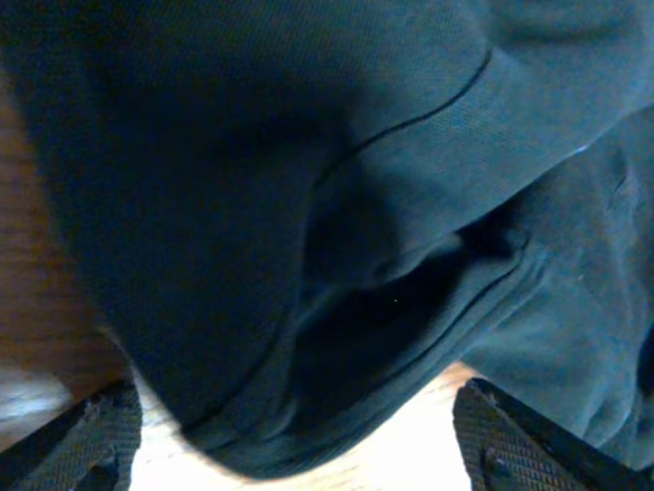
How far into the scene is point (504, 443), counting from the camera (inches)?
3.1 inches
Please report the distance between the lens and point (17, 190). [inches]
3.0 inches
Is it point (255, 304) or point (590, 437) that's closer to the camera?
point (255, 304)
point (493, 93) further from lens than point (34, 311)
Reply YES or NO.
YES
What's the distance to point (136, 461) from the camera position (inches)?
3.9 inches
